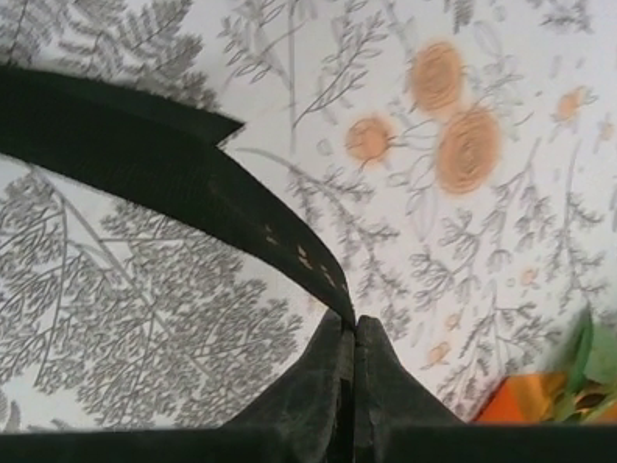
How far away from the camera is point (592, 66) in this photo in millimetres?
295

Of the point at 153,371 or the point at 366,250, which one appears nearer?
the point at 153,371

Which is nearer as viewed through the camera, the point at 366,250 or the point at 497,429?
the point at 497,429

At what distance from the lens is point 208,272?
22.8cm

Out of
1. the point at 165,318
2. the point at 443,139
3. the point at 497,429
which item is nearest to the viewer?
the point at 497,429

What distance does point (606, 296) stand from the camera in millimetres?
381

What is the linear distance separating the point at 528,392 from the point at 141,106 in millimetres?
292

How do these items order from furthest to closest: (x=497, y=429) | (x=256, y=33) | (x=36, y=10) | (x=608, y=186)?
(x=608, y=186), (x=256, y=33), (x=36, y=10), (x=497, y=429)

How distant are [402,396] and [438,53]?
0.613 ft

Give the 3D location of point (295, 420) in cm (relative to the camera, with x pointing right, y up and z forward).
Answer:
(-0.2, -2.6, 8.2)

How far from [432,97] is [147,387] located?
0.161 meters

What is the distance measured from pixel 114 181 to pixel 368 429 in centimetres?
14.6

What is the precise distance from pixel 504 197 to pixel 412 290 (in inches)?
2.60

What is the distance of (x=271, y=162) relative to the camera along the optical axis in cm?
22.5

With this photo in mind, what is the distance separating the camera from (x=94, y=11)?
0.179 metres

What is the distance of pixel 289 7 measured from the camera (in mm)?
207

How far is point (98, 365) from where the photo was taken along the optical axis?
0.219 meters

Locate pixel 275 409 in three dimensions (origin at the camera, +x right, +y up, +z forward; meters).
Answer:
(-0.005, -0.025, 0.087)

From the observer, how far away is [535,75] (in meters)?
0.277

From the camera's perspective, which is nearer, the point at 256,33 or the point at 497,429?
the point at 497,429

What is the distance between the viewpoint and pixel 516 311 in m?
0.335

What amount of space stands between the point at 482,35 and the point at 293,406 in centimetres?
21.2

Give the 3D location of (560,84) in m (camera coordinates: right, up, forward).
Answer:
(0.122, 0.071, 0.288)
